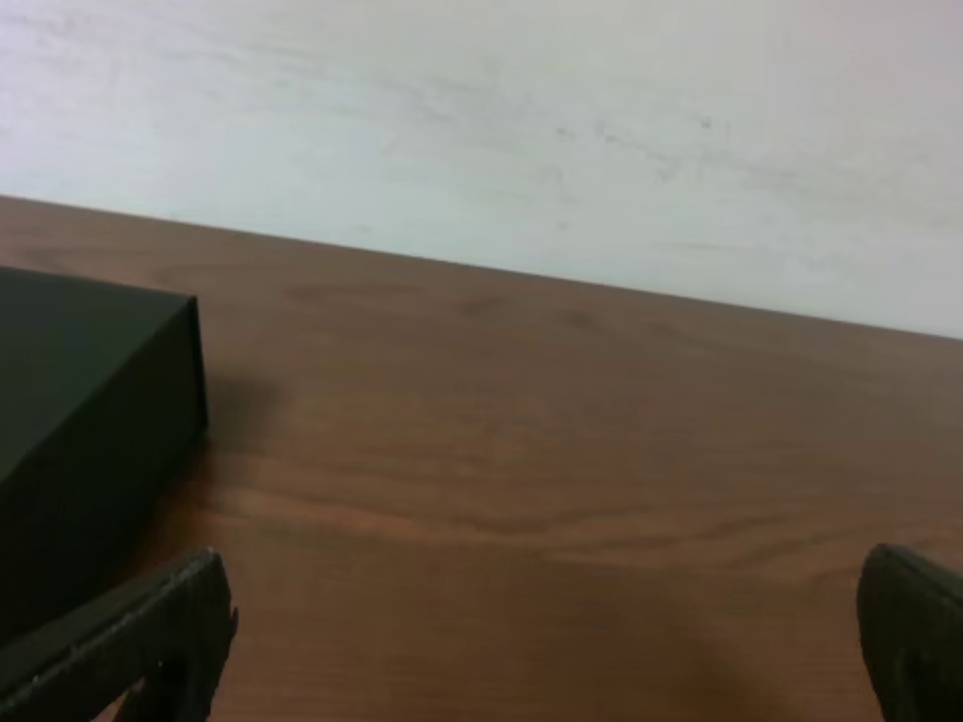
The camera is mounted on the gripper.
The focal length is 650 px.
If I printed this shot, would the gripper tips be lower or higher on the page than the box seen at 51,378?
lower
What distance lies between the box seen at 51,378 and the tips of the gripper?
244 millimeters
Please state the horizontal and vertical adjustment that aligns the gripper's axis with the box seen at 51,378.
188 millimeters left and 39 millimeters down
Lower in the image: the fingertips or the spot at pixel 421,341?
the fingertips
